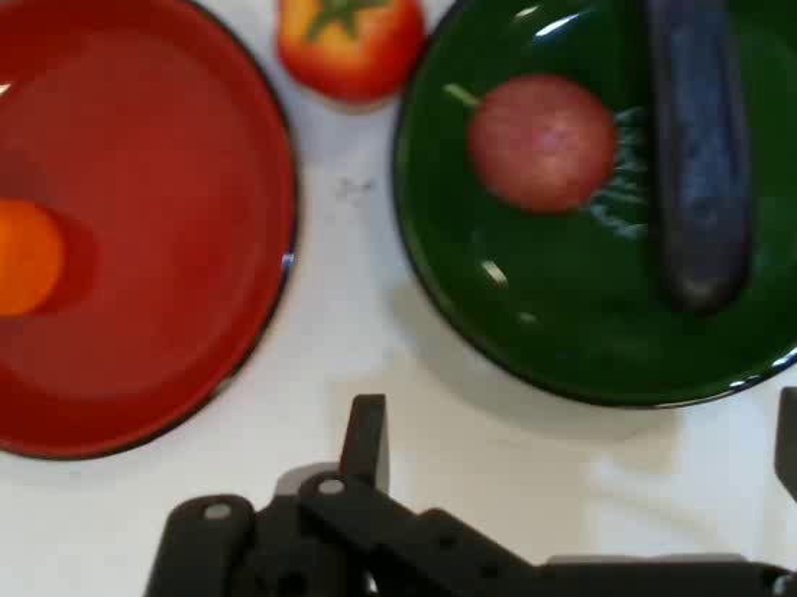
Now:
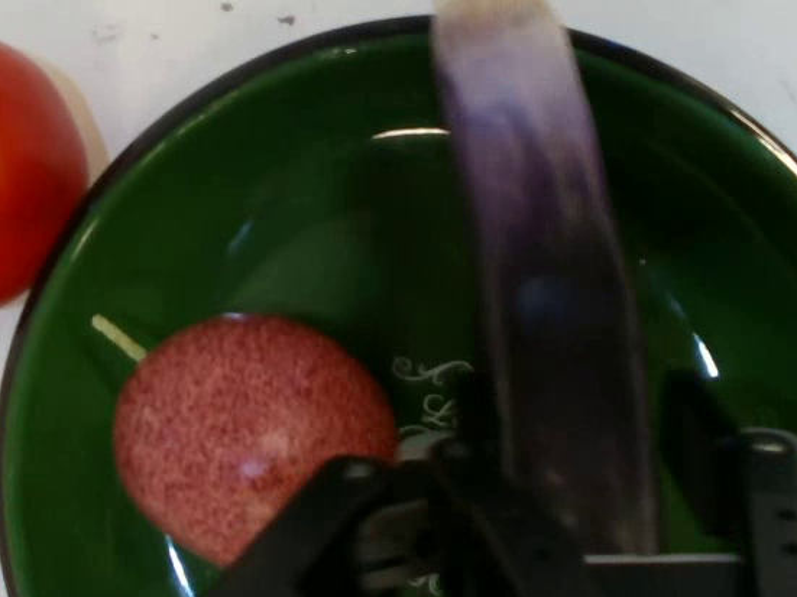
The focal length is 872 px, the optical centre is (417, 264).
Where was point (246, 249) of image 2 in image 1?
[510, 61]
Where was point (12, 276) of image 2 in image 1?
[401, 69]
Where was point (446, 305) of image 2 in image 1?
[629, 80]
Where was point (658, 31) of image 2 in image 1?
out of view
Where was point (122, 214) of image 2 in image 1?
[453, 35]
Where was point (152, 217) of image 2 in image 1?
[466, 39]
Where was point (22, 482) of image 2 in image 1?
[407, 183]
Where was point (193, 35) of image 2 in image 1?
out of view
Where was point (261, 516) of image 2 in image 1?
[557, 154]
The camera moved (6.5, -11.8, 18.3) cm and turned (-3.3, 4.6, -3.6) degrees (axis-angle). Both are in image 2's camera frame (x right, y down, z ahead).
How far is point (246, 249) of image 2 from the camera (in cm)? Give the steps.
In image 1: (510, 61)
Lens distortion: small
Without the rotation = (510, 61) rotated by (3.3, -4.6, 3.6) degrees = (455, 13)
Parallax in y = 13 - 249 = -236 px
Pixels from centre = 13 - 264 = -251 px
Depth = (focal length * move down - pixels from centre * move ahead) / parallax = (872 * (-11.8) - (-251) * 18.3) / (-236) = (-10289.6 - (-4593.3)) / (-236) = -5696.3 / (-236) = 24.1 cm
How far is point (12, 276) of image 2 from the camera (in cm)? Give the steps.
In image 1: (401, 69)
Lens distortion: small
Without the rotation = (401, 69) rotated by (3.3, -4.6, 3.6) degrees = (344, 12)
Parallax in x = 344 - 12 = 332 px
Pixels from centre = 344 - 417 = -73 px
Depth = (focal length * move right - pixels from centre * move ahead) / parallax = (872 * 6.5 - (-73) * 18.3) / 332 = (5668 - (-1335.9)) / 332 = 7003.9 / 332 = 21.1 cm
